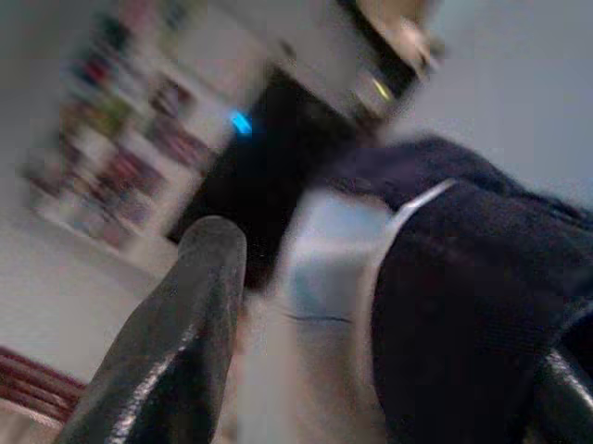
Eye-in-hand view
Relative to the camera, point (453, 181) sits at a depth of 3.7 in.
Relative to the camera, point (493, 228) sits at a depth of 3.0 in.
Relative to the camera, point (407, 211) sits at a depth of 3.7 in.
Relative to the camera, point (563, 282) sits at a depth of 2.4 in.
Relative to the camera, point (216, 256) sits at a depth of 3.2 in.
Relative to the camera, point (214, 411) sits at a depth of 2.6 in.
